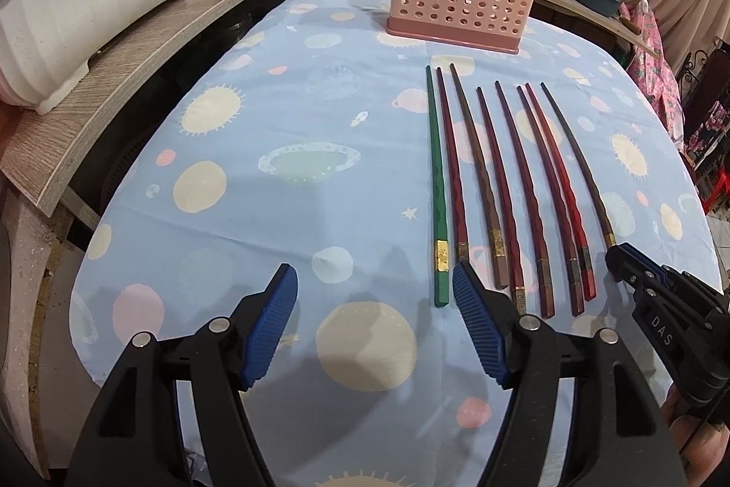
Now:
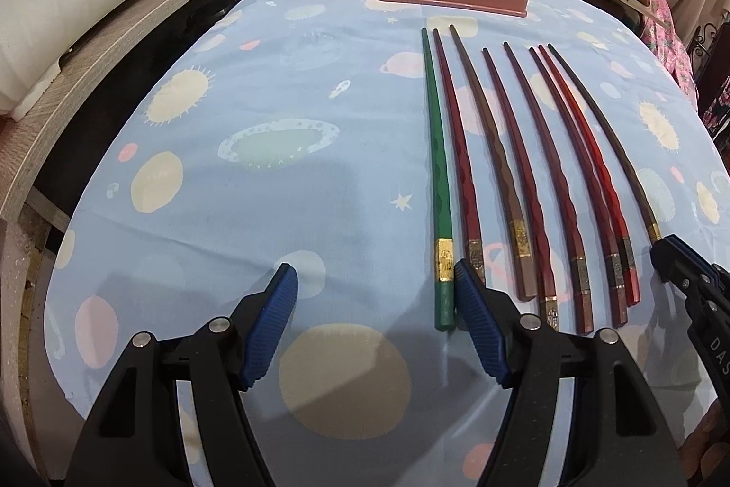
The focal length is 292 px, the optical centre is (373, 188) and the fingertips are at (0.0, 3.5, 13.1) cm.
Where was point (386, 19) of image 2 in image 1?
[396, 56]
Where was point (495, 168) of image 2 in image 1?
[480, 190]
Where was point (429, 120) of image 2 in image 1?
[432, 150]
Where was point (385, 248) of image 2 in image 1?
[396, 246]
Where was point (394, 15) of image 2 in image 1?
[403, 52]
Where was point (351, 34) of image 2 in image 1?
[366, 69]
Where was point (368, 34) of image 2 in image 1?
[381, 70]
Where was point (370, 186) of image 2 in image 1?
[385, 200]
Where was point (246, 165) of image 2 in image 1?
[285, 179]
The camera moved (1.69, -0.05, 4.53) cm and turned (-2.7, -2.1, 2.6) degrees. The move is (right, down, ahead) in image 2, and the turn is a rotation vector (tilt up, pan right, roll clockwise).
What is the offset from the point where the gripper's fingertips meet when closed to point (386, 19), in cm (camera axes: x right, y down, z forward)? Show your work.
Match in image 1: (396, 56)
Lens distortion: too large to triangulate
Estimated depth ≈ 24.7 cm
Right of the camera ≈ 1.3 cm
Down from the camera ≈ -16.3 cm
Offset = (right, down, depth) - fingertips = (1.3, -16.3, 24.7) - (0.0, 3.5, 13.1) = (1.3, -19.8, 11.6) cm
Between the fingers? no
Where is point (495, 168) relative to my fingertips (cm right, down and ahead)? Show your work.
Match in image 1: (480, 190)
Lens distortion: small
Without the rotation = (480, 190) rotated by (2.7, 2.1, -2.6) degrees = (492, 171)
Disparity in x = 492 - 495 = -3 px, too small to triangulate
Estimated depth ≈ 15.2 cm
Right of the camera ≈ 6.8 cm
Down from the camera ≈ -1.1 cm
Offset = (right, down, depth) - fingertips = (6.8, -1.1, 15.2) - (0.0, 3.5, 13.1) = (6.8, -4.6, 2.1) cm
Between the fingers? no
